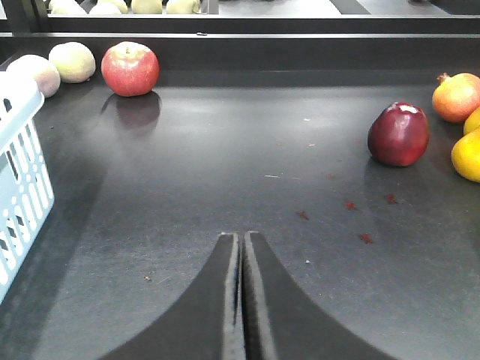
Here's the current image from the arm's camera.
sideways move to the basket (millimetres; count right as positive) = -214
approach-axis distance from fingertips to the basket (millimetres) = 249
